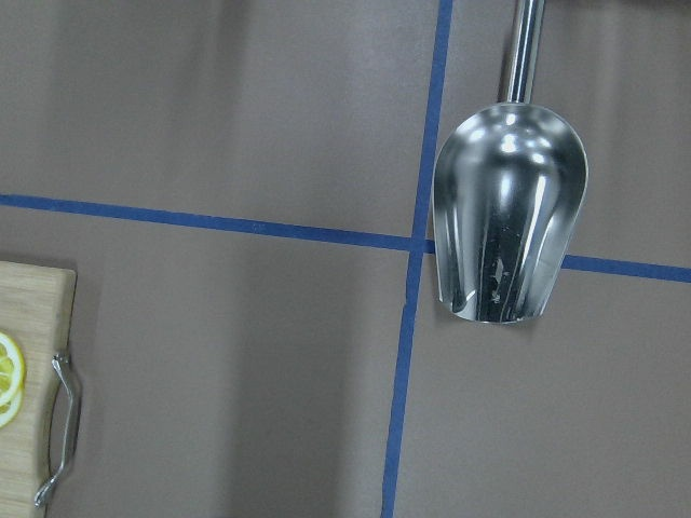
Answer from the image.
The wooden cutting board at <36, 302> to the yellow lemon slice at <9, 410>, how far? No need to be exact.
About 3 in.
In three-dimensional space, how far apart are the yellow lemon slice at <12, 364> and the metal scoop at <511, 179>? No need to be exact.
About 15 in.
